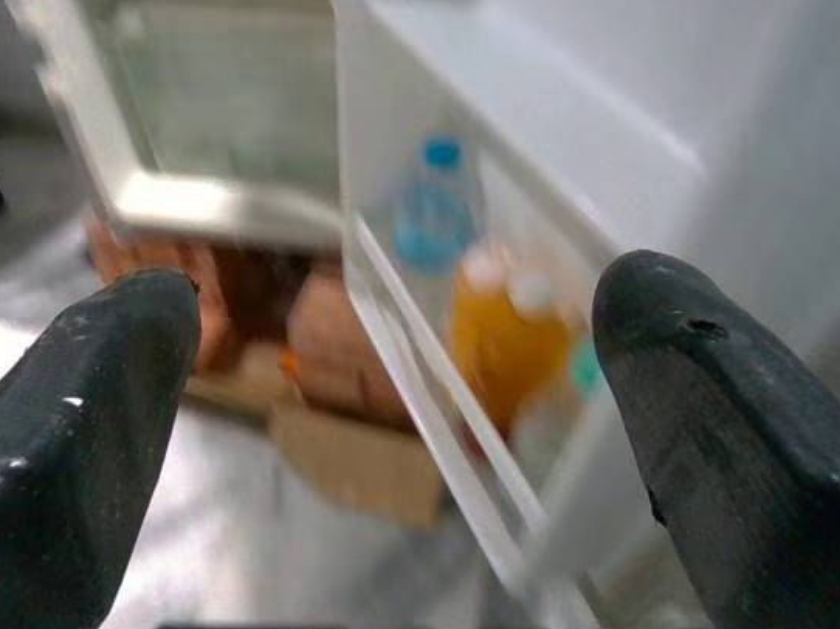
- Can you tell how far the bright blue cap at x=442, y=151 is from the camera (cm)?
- The camera is 49.1 centimetres from the bright blue cap at x=442, y=151.
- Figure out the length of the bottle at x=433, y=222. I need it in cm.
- My estimate is 11.7 centimetres.
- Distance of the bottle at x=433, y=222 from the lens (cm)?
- Around 52.6 centimetres.
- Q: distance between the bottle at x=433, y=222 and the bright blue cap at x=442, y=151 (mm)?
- Roughly 64 millimetres in a straight line.
